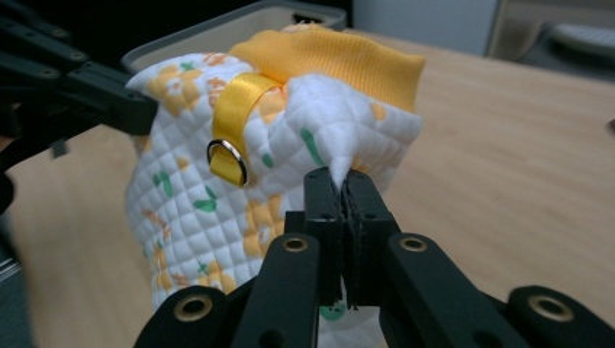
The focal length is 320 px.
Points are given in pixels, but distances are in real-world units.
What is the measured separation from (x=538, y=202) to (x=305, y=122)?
10.03 inches

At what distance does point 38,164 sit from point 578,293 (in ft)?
1.929

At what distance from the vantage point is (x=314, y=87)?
0.125 metres

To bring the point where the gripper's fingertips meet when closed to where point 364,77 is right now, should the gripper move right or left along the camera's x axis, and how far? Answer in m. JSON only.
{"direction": "right", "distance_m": 0.018}

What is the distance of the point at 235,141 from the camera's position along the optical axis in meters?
0.142

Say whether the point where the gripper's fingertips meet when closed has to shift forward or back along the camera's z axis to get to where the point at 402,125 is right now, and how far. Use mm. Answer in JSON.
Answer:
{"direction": "forward", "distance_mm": 25}

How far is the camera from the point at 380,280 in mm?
78

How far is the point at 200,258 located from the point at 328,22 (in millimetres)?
397

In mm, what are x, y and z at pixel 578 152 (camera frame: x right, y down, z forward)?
(261, -20, 301)

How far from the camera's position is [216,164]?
0.497 feet

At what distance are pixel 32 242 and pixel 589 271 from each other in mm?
483

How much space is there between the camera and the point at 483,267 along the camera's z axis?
0.763 ft

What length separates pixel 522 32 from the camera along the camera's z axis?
1447 mm

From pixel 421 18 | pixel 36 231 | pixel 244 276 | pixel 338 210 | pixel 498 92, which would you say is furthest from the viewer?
pixel 421 18

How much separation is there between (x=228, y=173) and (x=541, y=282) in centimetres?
22.6

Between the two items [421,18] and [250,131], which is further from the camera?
[421,18]

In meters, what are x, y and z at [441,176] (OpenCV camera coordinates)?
(0.130, 0.002, 0.304)

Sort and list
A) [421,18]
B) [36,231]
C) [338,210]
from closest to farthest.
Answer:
[338,210], [36,231], [421,18]

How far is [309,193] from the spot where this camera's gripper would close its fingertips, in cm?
2.5

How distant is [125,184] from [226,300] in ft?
1.186

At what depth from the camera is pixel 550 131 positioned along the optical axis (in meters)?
0.329

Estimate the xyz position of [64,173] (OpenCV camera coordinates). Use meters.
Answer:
(-0.307, 0.000, 0.396)

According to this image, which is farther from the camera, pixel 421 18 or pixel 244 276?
pixel 421 18

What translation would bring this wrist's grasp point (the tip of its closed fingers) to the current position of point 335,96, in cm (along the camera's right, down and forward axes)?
(0.2, -3.6, 0.8)

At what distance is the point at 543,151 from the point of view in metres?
0.310

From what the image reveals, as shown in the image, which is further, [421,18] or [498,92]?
[421,18]

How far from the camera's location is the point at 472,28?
1285mm
